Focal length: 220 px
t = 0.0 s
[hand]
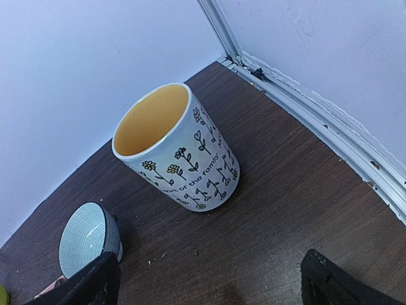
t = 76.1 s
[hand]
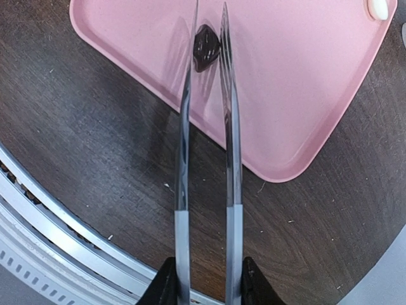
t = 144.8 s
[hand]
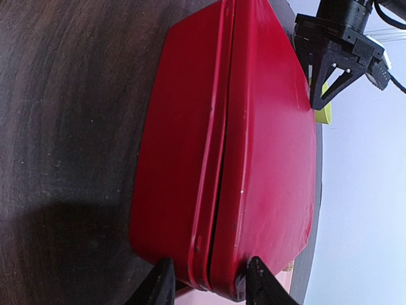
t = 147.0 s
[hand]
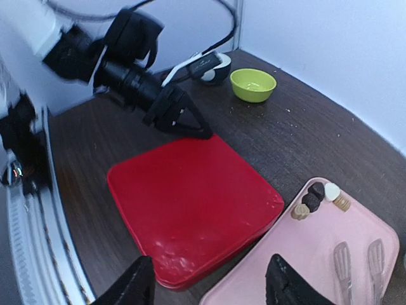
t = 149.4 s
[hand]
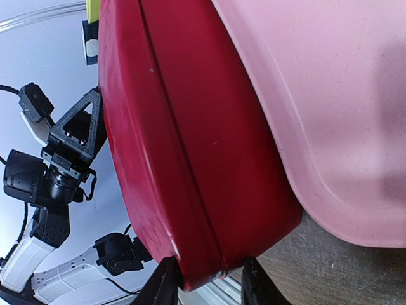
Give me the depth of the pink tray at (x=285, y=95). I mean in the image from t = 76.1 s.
15.8 centimetres
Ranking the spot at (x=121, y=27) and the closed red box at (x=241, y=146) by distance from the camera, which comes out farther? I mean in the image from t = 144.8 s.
the spot at (x=121, y=27)
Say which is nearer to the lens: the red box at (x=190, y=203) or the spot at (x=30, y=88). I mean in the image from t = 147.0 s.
the red box at (x=190, y=203)
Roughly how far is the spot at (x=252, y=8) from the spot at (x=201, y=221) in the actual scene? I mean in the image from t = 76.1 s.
17.3 centimetres
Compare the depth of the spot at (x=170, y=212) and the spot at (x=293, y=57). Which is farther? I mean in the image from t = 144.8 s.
the spot at (x=293, y=57)
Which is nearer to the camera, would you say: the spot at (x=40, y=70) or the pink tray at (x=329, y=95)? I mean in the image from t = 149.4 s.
the pink tray at (x=329, y=95)
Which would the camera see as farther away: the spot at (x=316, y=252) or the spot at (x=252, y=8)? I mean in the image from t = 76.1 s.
the spot at (x=316, y=252)
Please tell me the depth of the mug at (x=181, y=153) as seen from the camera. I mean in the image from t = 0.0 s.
16.5 centimetres
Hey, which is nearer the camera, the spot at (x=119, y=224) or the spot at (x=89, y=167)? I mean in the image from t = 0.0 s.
the spot at (x=119, y=224)
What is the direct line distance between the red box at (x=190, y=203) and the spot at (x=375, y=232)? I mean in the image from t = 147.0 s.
32.7 centimetres
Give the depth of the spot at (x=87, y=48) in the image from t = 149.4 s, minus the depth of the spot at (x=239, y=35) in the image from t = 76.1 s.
24.1 centimetres
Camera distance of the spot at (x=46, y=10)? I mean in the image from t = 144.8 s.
7.7 centimetres
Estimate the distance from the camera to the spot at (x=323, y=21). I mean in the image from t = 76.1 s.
14.9 centimetres
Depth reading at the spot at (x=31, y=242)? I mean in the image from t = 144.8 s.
7.4 centimetres
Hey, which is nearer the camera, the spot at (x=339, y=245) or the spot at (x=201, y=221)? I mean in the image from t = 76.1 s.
the spot at (x=201, y=221)
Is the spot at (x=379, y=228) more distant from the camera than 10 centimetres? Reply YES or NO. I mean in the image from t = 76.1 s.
YES
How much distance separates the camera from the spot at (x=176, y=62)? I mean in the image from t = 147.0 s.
69.9 centimetres
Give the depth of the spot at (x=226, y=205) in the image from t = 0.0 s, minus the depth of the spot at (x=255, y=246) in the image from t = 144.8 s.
13.7 centimetres
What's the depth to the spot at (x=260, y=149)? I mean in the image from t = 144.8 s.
10.0 centimetres
